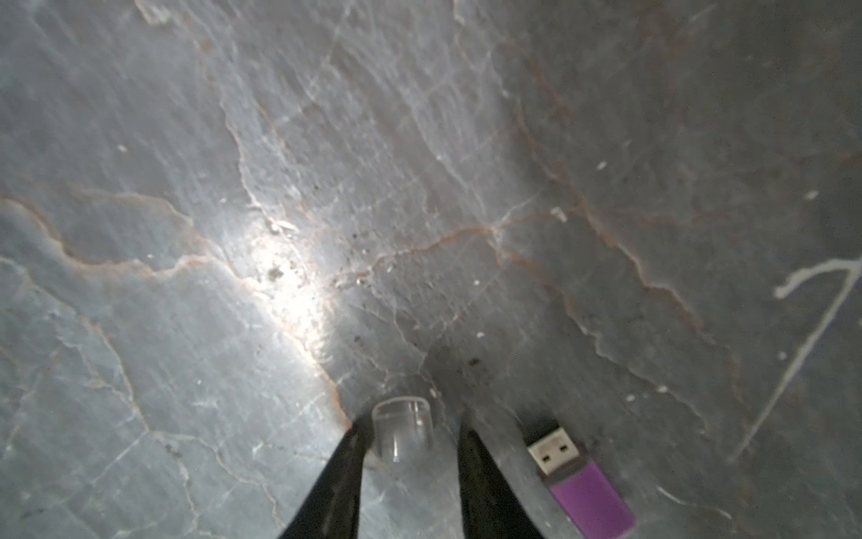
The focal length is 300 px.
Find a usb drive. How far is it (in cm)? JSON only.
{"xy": [597, 510], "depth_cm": 9.4}
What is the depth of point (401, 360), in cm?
8.7
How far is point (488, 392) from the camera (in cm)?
9.1
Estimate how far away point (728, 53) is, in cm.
6.8
